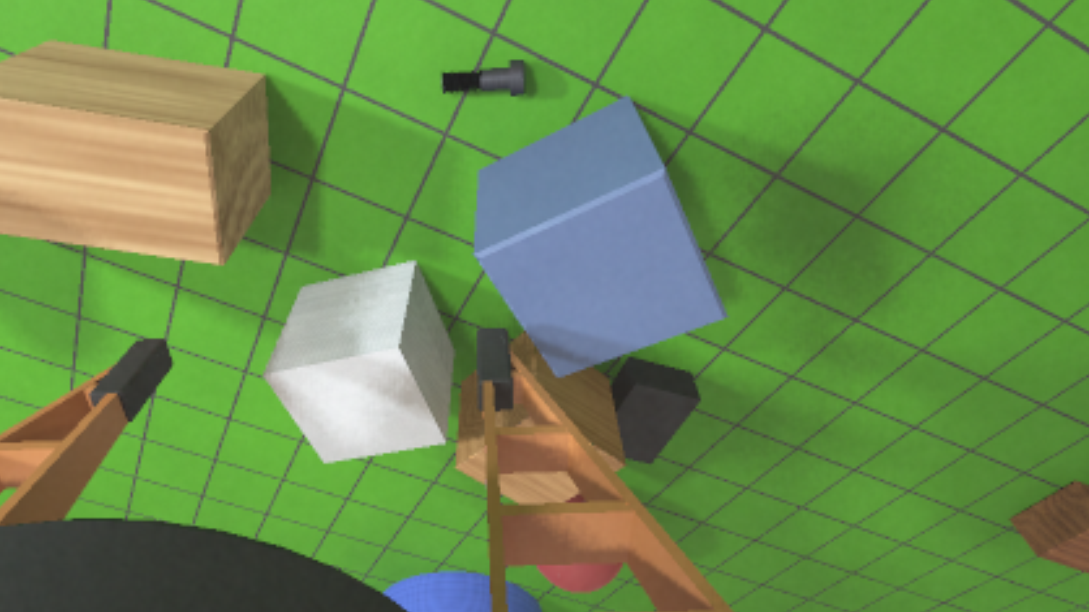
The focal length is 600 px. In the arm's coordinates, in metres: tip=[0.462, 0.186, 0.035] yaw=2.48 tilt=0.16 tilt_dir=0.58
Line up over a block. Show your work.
Block: at (366, 365)
Where the gripper would land: (365, 225)
Error right in the picture ≈ 0.005 m
Error up in the picture ≈ -0.021 m
Picture right, in the arm's axes = (cos(yaw), sin(yaw)) = (cos(2.48), sin(2.48)) = (-0.789, 0.614)
Picture up, in the arm's axes = (-sin(yaw), cos(yaw)) = (-0.614, -0.789)
Move = error right × picture right + error up × picture up = 0.005 × (-0.789, 0.614) + (-0.021) × (-0.614, -0.789) = (0.009, 0.020) m
Goal = tip + move = (0.462, 0.186) + (0.009, 0.020) = (0.471, 0.206) m
Distance to move = √(0.009² + 0.020²) = 0.022 m
Already lined up (within 0.02 m)? 0.022 ≥ 0.02, so no
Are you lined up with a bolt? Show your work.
Bolt: at (488, 79)
Where the gripper would land: (365, 225)
Error right in the picture ≈ 0.042 m
Error up in the picture ≈ 0.049 m
Picture right, in the arm's axes = (cos(yaw), sin(yaw)) = (cos(2.48), sin(2.48)) = (-0.789, 0.614)
Picture up, in the arm's axes = (-sin(yaw), cos(yaw)) = (-0.614, -0.789)
Move = error right × picture right + error up × picture up = 0.042 × (-0.789, 0.614) + 0.049 × (-0.614, -0.789) = (-0.063, -0.013) m
Goal = tip + move = (0.462, 0.186) + (-0.063, -0.013) = (0.399, 0.173) m
Distance to move = √((-0.063)² + (-0.013)²) = 0.064 m
Lined up (within 0.02 m)? 0.064 ≥ 0.02, so no
